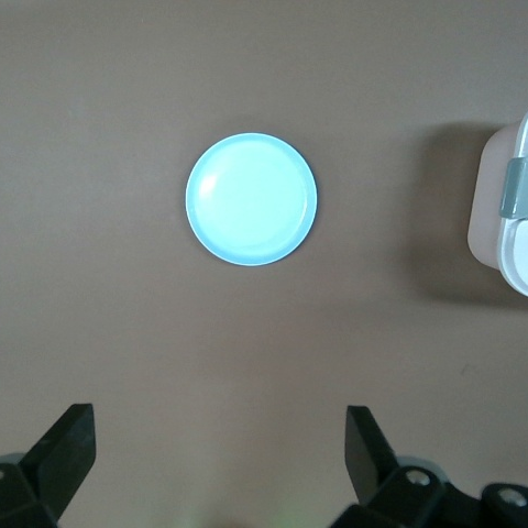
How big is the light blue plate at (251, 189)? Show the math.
Real size ≈ 18.6 cm
Opposite edges: (251, 133), (251, 265)
Apparent size = 265 − 133 = 132 px
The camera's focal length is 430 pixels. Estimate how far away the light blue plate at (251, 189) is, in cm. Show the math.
Depth = focal length × real size / apparent size = 430 × 18.6 / 132 = 60.6 cm
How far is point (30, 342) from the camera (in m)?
0.666
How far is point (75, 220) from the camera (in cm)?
63.5
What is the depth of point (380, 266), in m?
0.629
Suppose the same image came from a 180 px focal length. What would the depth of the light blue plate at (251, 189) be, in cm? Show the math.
Depth = focal length × real size / apparent size = 180 × 18.6 / 132 = 25.4 cm
